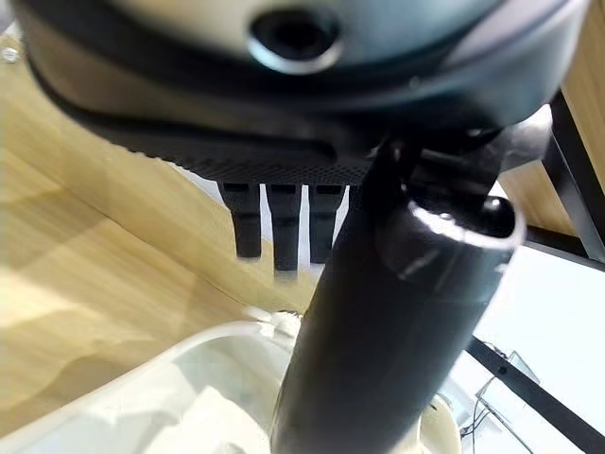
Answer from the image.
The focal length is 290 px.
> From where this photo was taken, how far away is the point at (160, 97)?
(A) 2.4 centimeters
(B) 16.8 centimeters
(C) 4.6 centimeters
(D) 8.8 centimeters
(C)
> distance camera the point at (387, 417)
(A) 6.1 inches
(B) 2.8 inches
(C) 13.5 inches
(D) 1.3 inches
(B)
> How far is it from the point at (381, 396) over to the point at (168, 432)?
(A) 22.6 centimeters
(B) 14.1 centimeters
(B)
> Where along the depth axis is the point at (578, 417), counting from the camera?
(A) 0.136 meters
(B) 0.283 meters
(B)
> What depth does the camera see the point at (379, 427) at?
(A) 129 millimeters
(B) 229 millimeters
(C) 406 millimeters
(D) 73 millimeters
(D)
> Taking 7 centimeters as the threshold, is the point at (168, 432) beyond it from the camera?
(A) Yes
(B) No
(A)
